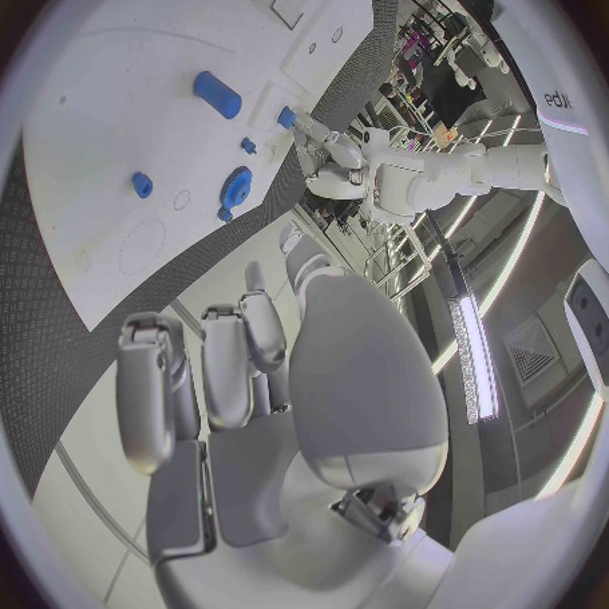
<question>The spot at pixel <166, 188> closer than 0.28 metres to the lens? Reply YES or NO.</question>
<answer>YES</answer>
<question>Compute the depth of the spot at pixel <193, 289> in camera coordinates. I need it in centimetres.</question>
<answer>~102.9 centimetres</answer>
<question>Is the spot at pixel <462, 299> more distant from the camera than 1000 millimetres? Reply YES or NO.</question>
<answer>NO</answer>
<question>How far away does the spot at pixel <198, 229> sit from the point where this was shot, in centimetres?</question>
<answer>~24.5 centimetres</answer>
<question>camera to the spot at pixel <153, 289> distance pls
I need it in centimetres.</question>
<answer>~22.4 centimetres</answer>
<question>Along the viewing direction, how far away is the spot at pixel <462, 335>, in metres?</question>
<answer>~0.466 metres</answer>
